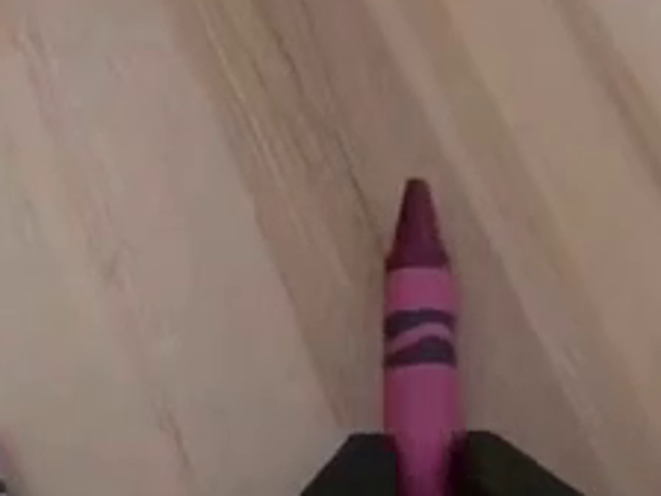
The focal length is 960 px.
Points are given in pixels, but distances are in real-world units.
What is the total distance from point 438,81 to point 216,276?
3.8 cm

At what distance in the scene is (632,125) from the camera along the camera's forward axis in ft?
0.398

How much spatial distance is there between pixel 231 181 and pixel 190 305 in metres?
0.017

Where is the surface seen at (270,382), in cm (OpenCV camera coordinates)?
(-0.7, 1.6, 11.5)

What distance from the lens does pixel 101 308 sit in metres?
0.121

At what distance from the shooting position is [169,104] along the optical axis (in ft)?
0.423

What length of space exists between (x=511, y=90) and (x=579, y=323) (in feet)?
0.104

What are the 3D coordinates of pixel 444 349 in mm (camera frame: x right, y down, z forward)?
(13, 12, 109)

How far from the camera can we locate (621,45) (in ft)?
0.410

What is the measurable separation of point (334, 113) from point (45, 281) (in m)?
0.043

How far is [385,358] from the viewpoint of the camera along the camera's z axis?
11.5 centimetres

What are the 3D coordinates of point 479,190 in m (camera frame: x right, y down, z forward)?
(0.019, -0.007, 0.121)

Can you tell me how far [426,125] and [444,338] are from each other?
3.0 cm

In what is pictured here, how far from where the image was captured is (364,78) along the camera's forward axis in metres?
0.127

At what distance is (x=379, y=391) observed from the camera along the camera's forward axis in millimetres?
114

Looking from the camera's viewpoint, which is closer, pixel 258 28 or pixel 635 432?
pixel 635 432

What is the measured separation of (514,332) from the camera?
11.4 cm

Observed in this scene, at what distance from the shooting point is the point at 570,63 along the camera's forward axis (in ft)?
0.410

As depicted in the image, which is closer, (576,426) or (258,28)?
(576,426)
